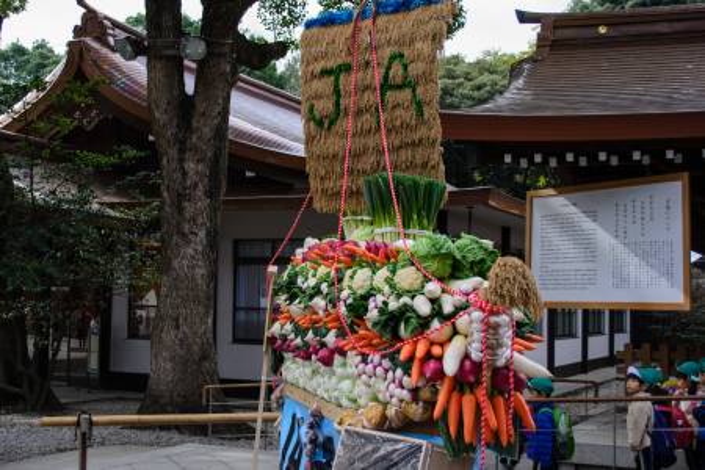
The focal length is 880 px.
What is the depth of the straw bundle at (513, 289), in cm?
287.3
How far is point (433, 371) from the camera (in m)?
3.10
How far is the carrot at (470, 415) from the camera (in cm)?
301.8
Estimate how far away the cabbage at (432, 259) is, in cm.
333.0
